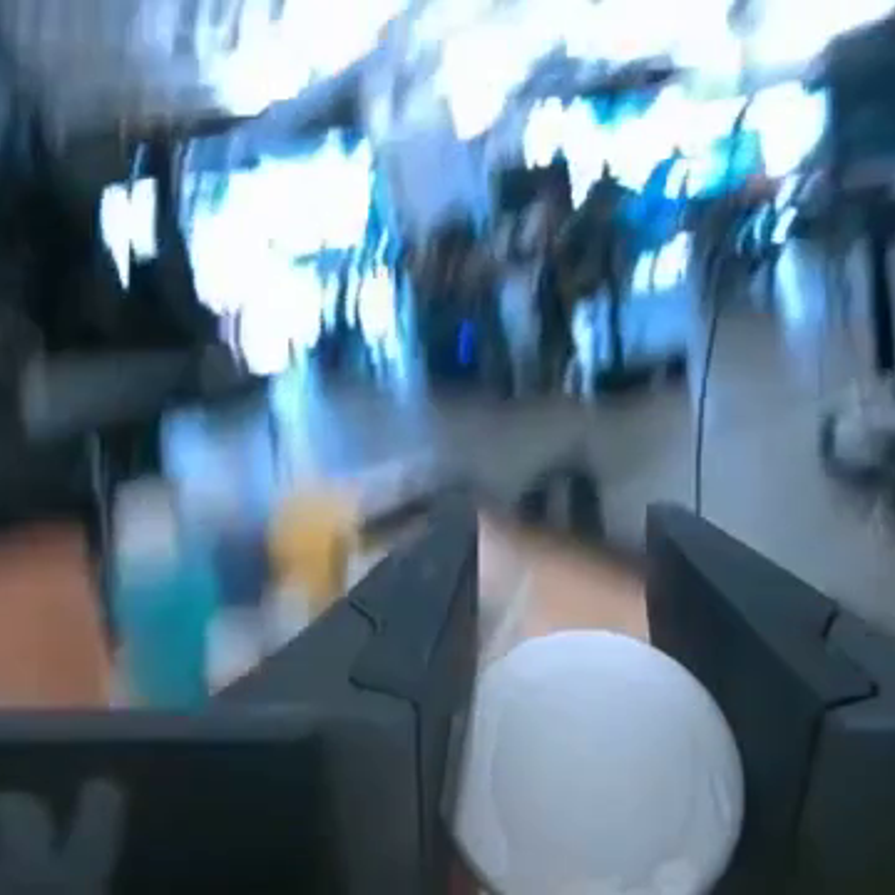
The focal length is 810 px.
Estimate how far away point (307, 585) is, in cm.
42.0
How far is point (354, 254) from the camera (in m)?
4.56
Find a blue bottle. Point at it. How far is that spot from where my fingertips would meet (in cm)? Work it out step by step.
Where the fingertips would meet: pixel (578, 589), depth ≈ 10.9 cm
Blue bottle: pixel (167, 582), depth ≈ 38.1 cm
Ahead = object depth - fingertip depth = 38.1 - 10.9 = 27.2 cm
Right of the fingertips ≈ -16.8 cm
Down from the fingertips ≈ 4.4 cm
Straight-line distance = √(ahead² + right² + down²) = √(27.2² + (-16.8)² + 4.4²) = 32.3 cm
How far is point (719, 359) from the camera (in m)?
4.60
